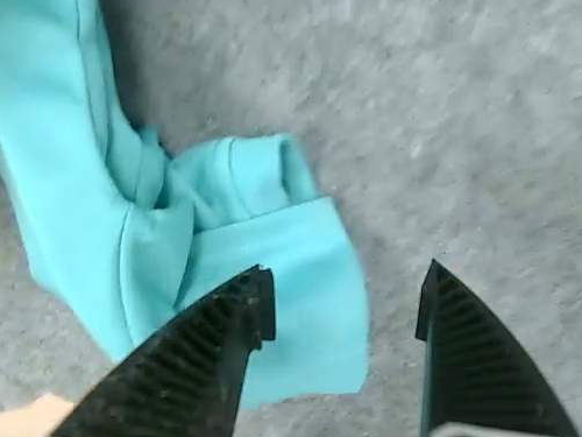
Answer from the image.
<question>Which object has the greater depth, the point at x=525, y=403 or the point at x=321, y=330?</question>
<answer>point at x=321, y=330</answer>
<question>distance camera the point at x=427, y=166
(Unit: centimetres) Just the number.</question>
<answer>22.0</answer>
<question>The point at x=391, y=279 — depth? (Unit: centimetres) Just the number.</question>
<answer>23.8</answer>
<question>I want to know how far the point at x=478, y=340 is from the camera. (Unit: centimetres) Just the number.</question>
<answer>10.2</answer>
